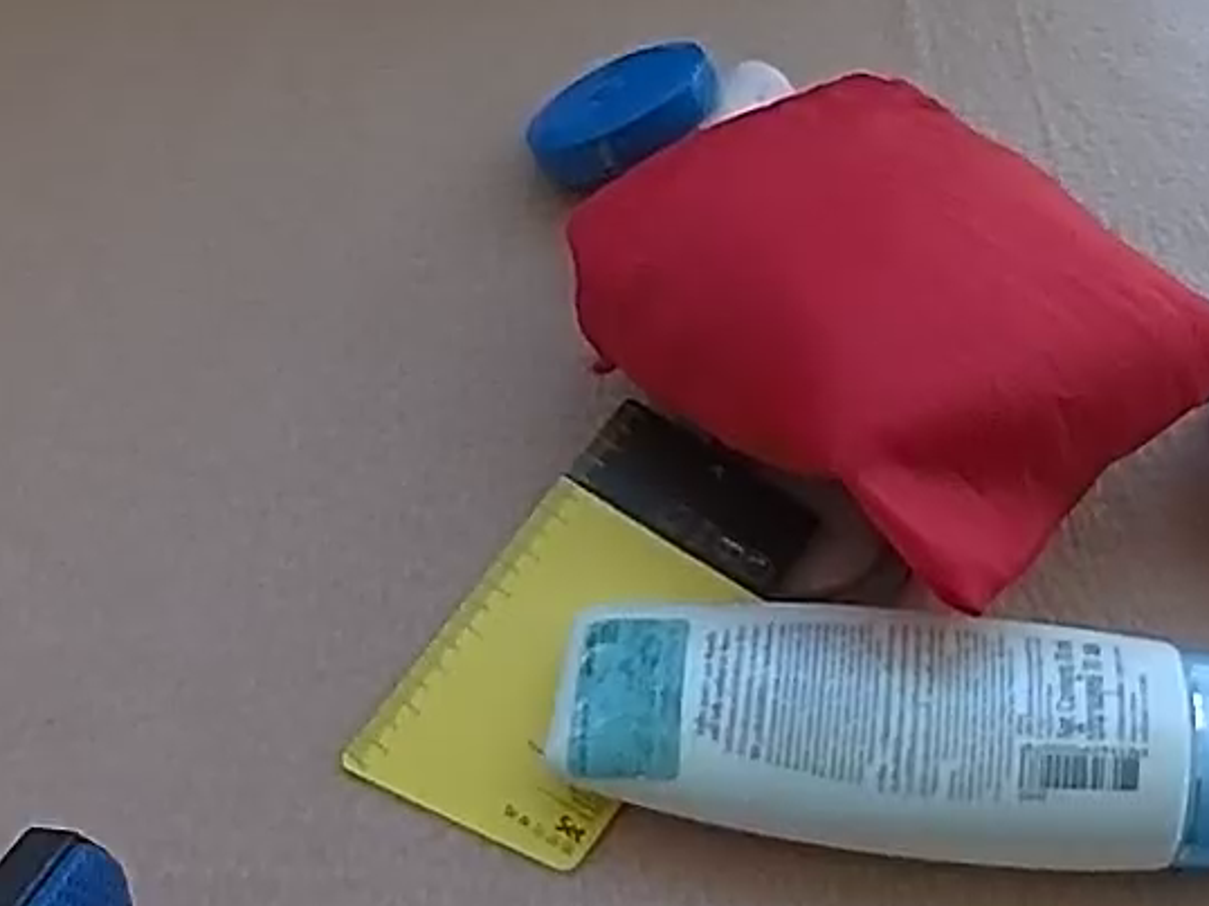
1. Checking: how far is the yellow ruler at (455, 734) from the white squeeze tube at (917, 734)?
roughly 0.089 m
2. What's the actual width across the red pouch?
roughly 0.113 m
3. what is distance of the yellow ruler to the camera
roughly 0.261 m
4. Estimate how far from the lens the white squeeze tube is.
roughly 0.238 m
